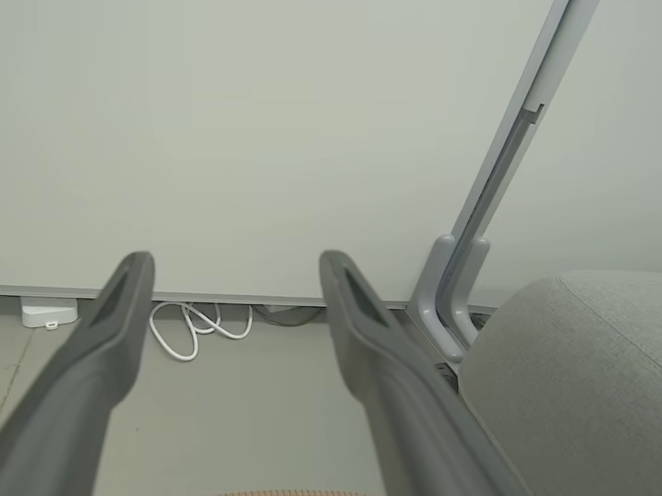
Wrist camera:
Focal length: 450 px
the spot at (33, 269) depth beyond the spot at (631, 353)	14.2 cm.
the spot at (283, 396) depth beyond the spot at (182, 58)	17.3 cm.
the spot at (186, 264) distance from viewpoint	74.5 cm.
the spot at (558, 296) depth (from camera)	60.8 cm.
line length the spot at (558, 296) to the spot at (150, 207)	57.7 cm.
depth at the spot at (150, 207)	66.8 cm.
